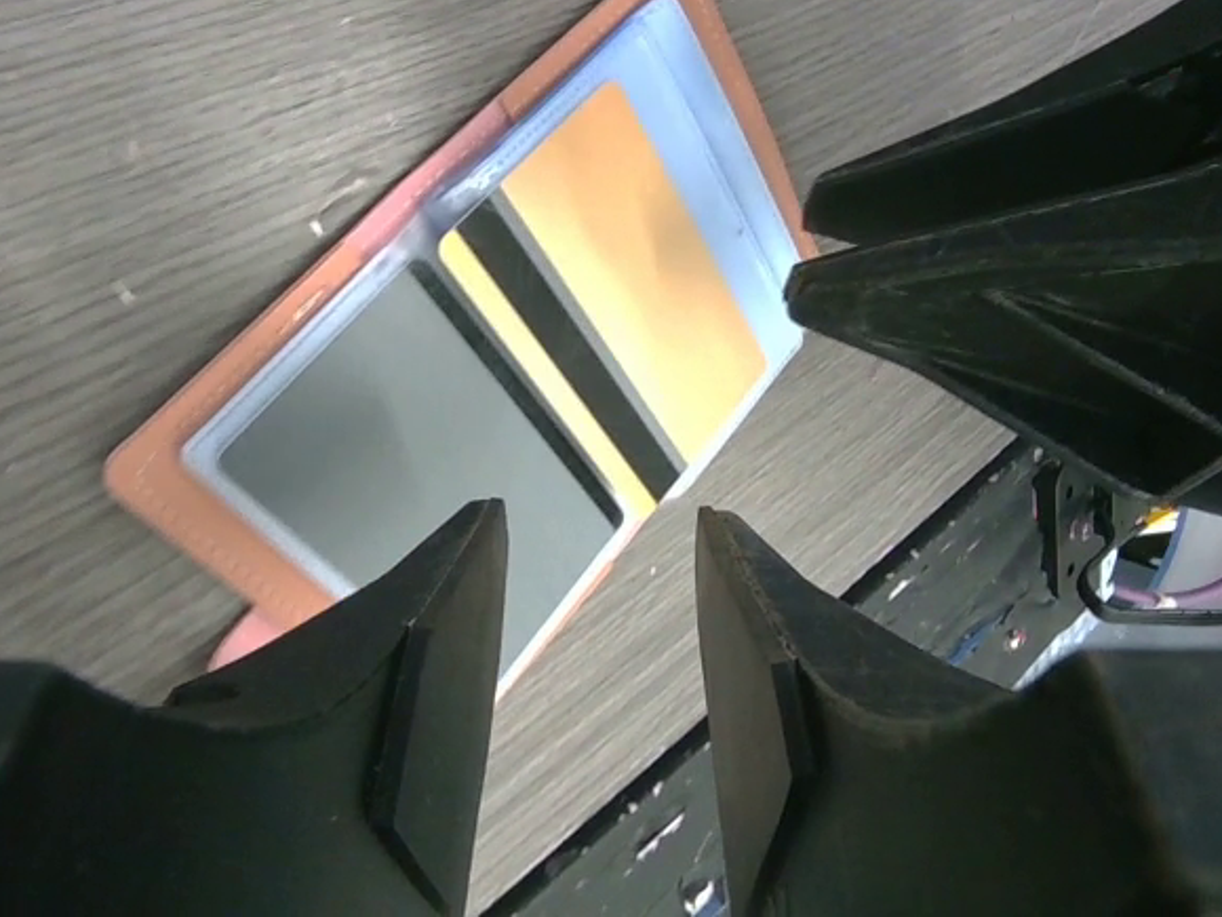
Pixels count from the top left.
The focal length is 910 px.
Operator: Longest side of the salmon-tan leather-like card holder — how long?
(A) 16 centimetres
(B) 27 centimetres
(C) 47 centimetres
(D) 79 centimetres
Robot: (A) 16 centimetres
